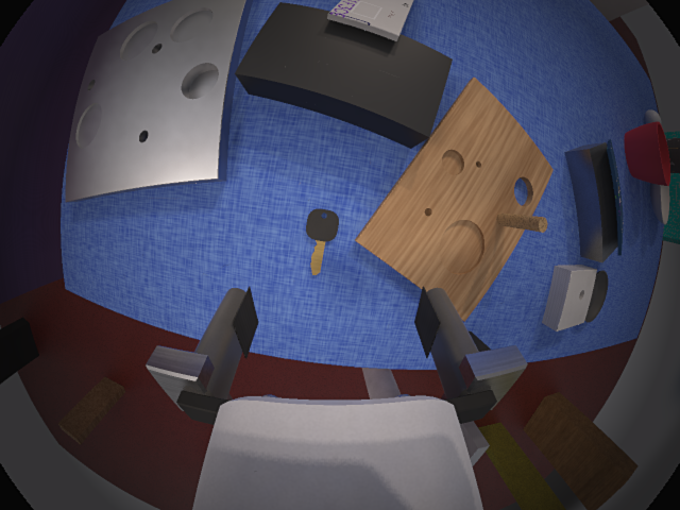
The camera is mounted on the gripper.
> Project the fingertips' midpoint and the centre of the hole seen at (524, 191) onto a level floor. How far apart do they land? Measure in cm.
19
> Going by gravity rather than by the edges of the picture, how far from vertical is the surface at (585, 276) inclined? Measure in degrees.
90
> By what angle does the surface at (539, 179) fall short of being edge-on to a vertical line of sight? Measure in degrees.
90
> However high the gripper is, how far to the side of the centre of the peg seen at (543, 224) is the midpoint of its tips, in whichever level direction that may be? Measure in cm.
15
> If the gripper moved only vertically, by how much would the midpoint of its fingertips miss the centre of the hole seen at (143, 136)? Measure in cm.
19
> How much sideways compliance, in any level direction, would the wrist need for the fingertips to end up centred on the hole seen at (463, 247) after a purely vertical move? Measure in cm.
11
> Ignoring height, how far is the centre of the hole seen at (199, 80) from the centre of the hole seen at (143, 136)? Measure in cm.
6
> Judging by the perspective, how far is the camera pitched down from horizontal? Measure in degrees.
78
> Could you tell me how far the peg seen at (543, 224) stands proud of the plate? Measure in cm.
5
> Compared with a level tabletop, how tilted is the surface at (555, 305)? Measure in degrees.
90
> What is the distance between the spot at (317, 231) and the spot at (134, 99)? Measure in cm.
20
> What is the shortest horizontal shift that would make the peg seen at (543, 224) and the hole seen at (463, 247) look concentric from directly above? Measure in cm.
5
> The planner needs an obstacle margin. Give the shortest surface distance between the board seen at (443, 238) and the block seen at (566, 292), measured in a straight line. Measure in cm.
8
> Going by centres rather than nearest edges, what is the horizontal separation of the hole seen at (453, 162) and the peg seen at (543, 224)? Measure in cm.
7
